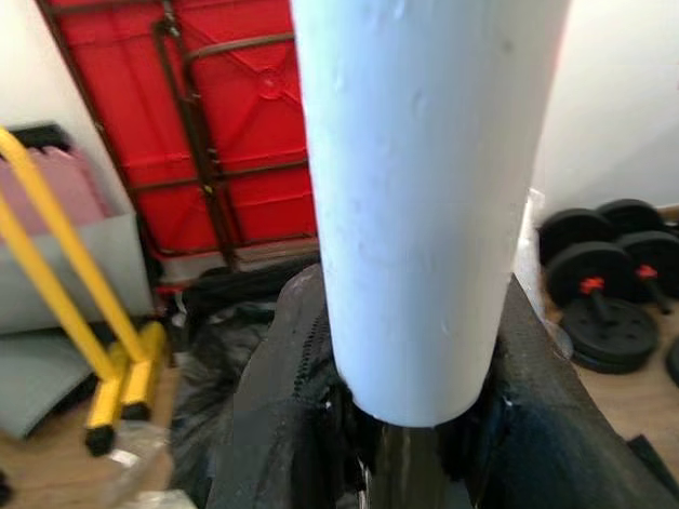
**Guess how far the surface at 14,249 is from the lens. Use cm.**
about 87.2 cm

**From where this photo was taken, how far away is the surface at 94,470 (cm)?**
about 96.4 cm

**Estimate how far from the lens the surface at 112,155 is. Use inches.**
about 41.9 in

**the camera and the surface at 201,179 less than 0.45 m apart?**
no

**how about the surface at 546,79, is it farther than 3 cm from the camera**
yes

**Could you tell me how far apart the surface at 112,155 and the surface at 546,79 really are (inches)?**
about 46.7 in

